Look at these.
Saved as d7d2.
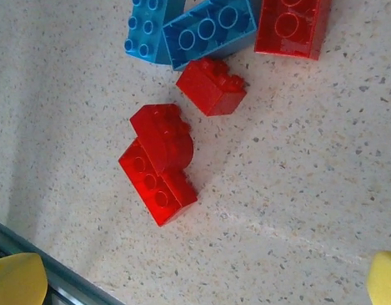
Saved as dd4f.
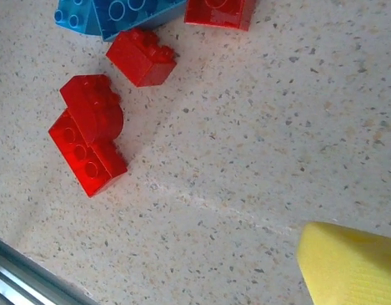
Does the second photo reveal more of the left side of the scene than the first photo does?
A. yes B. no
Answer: B
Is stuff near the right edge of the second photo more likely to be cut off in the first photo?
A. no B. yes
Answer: B
